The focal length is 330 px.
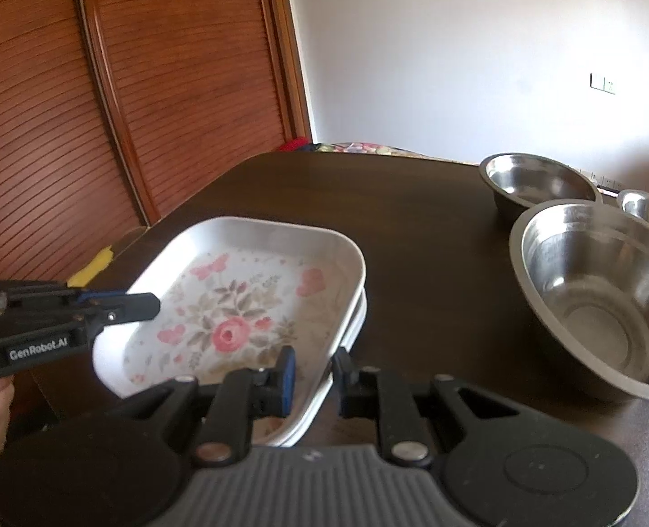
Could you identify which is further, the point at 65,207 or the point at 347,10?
the point at 347,10

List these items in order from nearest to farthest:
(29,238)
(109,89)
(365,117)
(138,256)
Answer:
(138,256) → (29,238) → (109,89) → (365,117)

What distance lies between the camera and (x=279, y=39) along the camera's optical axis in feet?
3.494

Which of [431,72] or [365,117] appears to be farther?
[365,117]

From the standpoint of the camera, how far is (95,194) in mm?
699

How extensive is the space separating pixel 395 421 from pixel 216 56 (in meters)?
1.129

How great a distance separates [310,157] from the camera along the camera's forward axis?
50.6 centimetres

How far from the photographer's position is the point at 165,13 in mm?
659

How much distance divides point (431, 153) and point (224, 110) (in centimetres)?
147.1

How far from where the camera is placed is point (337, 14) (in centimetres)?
170.1

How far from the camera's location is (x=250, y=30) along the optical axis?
95.6 centimetres

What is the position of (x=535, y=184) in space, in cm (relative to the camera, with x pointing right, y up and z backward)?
(23.3, 8.9, -30.8)

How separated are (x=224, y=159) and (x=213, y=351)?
3.308 feet

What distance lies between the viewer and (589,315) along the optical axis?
19.1 cm

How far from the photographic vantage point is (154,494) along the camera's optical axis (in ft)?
0.138

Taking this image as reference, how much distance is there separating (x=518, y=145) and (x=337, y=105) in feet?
4.042

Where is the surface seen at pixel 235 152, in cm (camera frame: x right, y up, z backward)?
(-30.4, 38.6, -108.0)

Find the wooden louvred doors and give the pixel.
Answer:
(87,115)
